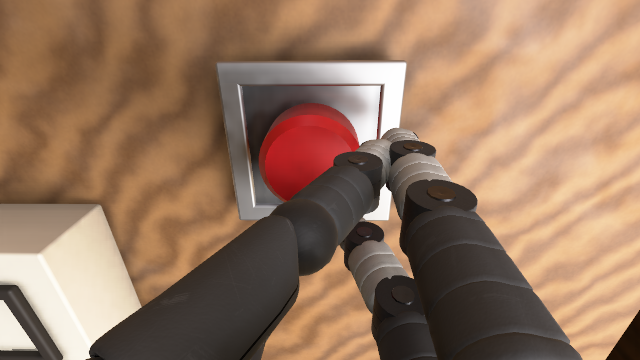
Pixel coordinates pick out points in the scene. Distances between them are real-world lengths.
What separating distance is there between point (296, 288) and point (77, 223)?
0.19 metres

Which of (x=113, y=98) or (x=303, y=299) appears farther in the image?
(x=303, y=299)

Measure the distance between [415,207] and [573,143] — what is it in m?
0.17

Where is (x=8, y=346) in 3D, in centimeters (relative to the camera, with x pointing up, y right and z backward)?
(-10.9, -20.4, -20.3)

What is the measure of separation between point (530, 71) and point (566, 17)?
0.03 meters

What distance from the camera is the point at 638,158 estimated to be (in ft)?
0.62

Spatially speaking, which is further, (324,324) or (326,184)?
(324,324)

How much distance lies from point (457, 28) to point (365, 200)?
0.394ft

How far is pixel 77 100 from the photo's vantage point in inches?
7.02

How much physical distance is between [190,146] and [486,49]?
0.17 metres

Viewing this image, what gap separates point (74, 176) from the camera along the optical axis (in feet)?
0.66

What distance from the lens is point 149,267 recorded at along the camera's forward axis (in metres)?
0.24

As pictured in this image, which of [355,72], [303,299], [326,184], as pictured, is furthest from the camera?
[303,299]

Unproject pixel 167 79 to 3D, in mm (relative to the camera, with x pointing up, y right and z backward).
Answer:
(56, -84, -172)

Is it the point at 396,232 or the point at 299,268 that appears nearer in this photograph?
the point at 299,268

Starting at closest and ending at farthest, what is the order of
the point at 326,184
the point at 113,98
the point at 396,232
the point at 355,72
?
the point at 326,184, the point at 355,72, the point at 113,98, the point at 396,232

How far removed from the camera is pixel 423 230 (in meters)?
0.07

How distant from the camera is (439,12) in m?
0.15

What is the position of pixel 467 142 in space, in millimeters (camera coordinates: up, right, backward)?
(22, 88, -185)

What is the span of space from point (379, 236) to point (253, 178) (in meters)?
0.09

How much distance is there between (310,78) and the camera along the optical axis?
0.15 meters

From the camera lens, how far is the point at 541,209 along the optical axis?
0.677ft

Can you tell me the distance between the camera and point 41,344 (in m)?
0.19
